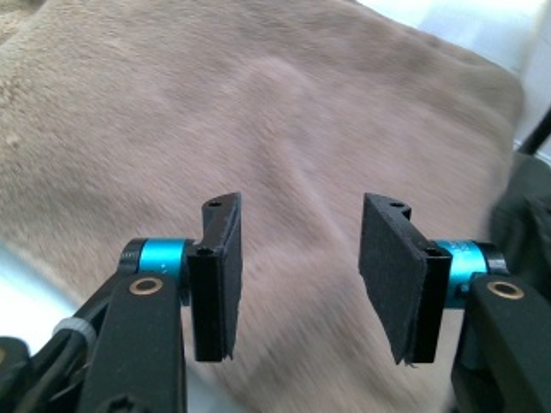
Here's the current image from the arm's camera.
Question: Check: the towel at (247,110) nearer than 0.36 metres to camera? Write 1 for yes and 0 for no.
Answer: 1

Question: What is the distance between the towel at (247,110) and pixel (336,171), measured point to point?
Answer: 0.072 metres

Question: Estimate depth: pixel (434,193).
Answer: 0.234 metres

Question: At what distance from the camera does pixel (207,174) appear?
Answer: 0.215 metres

